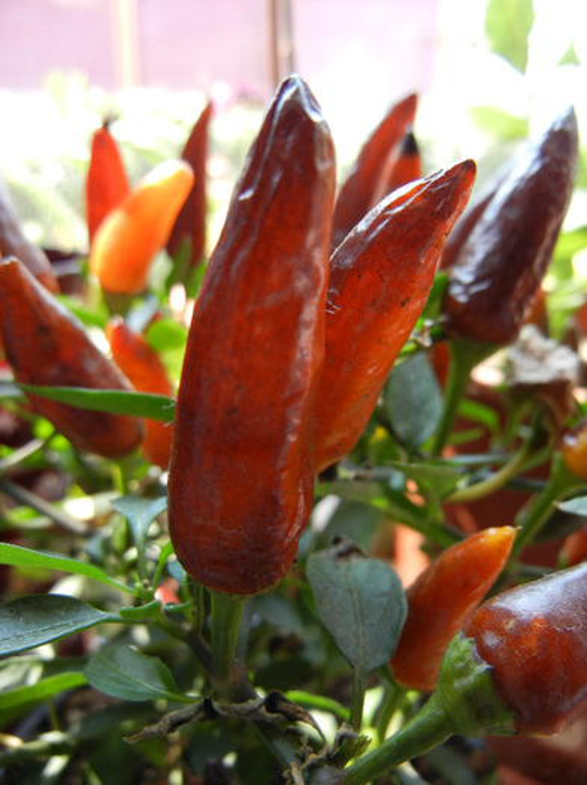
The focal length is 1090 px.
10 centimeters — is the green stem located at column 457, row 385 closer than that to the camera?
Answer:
no
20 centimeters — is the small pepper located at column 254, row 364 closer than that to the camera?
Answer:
yes
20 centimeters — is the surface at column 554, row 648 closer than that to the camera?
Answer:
yes
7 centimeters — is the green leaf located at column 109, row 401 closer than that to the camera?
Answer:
no
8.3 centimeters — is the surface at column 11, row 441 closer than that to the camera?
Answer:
no
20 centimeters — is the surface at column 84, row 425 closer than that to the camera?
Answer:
yes
